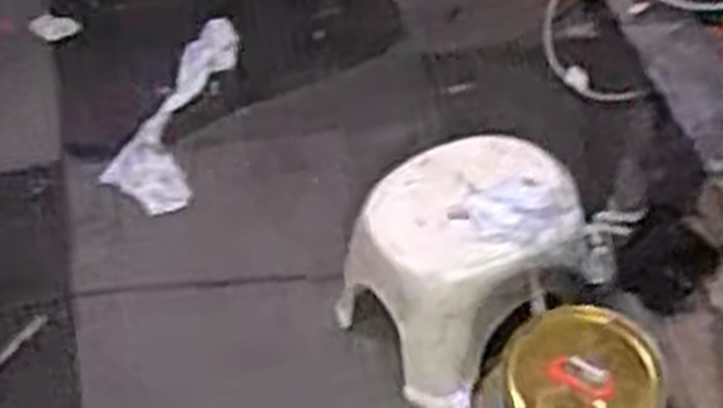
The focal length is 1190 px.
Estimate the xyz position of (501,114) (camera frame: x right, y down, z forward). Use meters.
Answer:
(0.245, -0.157, 2.078)

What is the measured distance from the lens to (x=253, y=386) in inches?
72.45

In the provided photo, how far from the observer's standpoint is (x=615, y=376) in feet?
3.780

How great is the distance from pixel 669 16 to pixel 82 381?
104.2cm

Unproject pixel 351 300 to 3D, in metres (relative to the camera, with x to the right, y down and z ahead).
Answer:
(-0.014, 0.137, 1.698)

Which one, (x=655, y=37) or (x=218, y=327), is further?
(x=218, y=327)

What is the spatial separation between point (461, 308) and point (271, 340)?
1.280 ft

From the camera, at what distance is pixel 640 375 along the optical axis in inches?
45.69

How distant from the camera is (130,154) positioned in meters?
1.946

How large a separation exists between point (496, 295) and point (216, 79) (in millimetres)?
895

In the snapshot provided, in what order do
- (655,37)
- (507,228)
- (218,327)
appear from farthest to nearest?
(218,327) > (507,228) > (655,37)

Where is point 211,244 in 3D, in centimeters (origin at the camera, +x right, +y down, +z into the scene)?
(-22.9, 6.4, 189.5)

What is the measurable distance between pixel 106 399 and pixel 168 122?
466 mm

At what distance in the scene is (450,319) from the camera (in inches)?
62.57

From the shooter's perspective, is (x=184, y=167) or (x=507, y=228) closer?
(x=507, y=228)

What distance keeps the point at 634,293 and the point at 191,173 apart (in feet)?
2.518

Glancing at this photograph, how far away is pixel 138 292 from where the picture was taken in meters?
1.847

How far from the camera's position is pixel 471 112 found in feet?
6.838

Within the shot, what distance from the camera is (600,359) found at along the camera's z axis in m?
1.164

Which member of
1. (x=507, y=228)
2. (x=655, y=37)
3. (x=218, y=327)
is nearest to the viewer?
(x=655, y=37)

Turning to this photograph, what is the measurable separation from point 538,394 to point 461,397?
44.6cm

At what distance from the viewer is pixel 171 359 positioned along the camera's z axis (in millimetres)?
1856
